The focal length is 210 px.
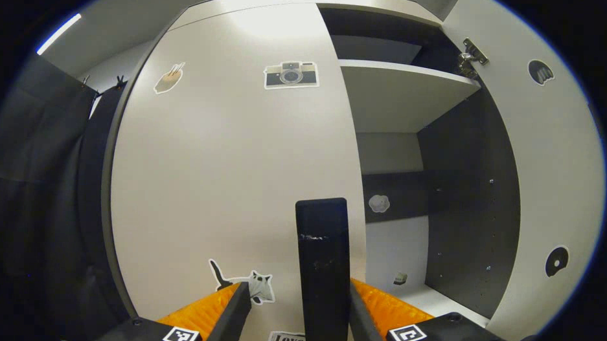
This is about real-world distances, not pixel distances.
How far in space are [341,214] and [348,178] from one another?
4.7cm

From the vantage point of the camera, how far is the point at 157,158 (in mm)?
164

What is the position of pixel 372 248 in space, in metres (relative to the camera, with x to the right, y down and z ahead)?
(0.156, 0.191, 0.409)

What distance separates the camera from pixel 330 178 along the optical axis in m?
0.153

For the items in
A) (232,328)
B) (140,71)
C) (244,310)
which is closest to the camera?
(232,328)

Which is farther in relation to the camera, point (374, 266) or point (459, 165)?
point (374, 266)

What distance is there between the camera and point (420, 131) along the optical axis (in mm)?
414

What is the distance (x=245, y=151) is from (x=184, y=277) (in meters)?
0.141

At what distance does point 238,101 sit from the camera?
0.172 metres

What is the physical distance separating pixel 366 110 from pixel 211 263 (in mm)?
335

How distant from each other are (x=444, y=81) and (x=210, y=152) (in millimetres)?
317

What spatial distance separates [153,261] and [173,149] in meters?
0.127

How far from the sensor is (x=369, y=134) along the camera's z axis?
16.87 inches

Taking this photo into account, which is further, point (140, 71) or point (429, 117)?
point (429, 117)

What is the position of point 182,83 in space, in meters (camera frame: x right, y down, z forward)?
(-0.131, -0.114, 0.183)

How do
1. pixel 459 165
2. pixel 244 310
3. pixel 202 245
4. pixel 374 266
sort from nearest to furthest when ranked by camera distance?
pixel 244 310 → pixel 202 245 → pixel 459 165 → pixel 374 266

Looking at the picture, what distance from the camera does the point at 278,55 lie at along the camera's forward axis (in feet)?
0.602

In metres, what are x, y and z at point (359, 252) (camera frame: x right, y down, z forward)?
(0.043, 0.069, 0.140)

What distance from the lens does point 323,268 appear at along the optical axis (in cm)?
10.7

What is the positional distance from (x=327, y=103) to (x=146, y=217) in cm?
20.5

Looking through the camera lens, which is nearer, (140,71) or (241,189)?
(241,189)

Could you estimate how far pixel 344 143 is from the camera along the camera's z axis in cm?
15.8

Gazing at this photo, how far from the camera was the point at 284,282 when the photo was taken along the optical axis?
139 millimetres
